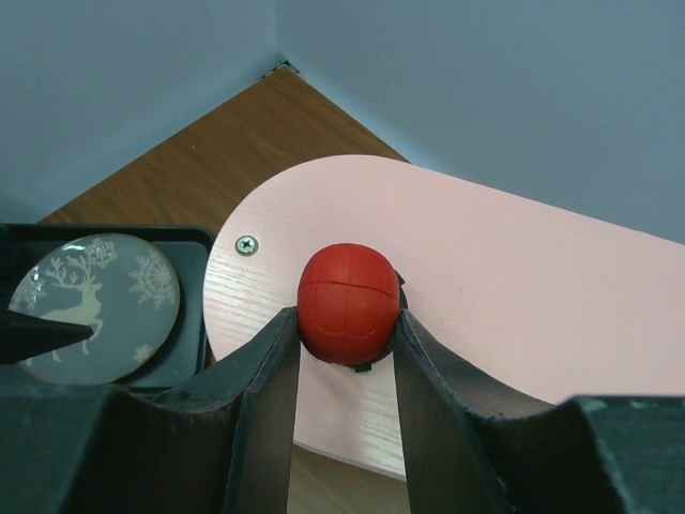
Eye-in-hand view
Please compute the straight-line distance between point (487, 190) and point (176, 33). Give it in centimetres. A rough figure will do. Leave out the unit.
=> 59
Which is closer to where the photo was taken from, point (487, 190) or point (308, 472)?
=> point (487, 190)
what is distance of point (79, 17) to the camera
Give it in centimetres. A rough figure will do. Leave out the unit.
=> 52
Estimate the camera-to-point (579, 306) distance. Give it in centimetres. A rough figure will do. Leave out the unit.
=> 24
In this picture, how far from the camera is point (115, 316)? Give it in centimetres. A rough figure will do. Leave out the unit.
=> 56
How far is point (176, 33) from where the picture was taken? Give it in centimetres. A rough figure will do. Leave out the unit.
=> 63
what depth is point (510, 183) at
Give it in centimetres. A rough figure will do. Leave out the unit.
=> 63
